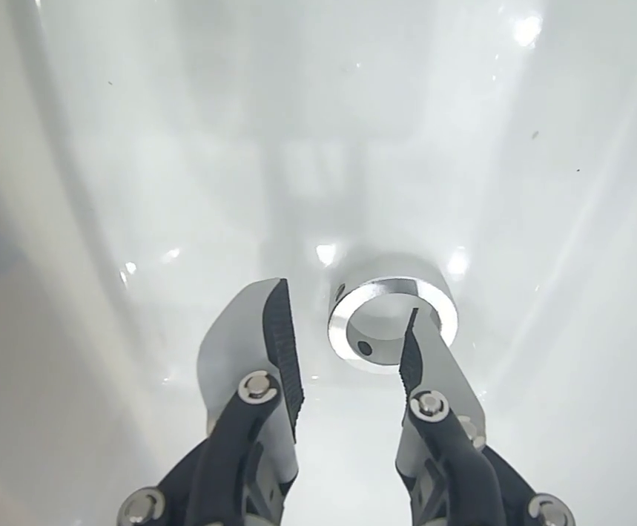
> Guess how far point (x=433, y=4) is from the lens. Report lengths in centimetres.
9.7cm
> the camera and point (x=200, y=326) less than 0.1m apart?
no
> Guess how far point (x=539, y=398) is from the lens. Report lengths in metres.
0.170m
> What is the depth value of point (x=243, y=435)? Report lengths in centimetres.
7.4cm
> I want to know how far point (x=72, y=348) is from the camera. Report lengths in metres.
0.154m
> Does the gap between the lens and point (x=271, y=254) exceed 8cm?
yes
